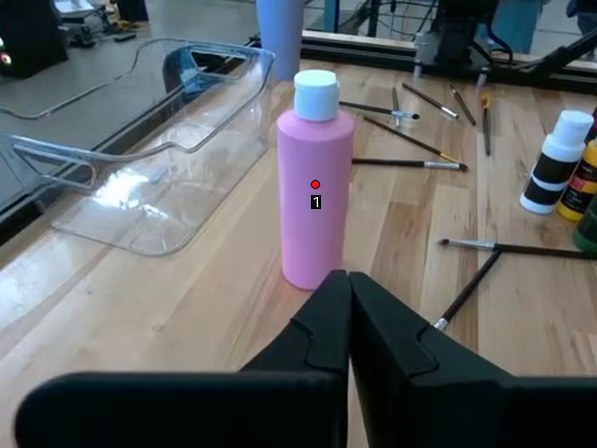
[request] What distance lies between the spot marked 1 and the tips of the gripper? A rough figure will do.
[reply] ~6 in
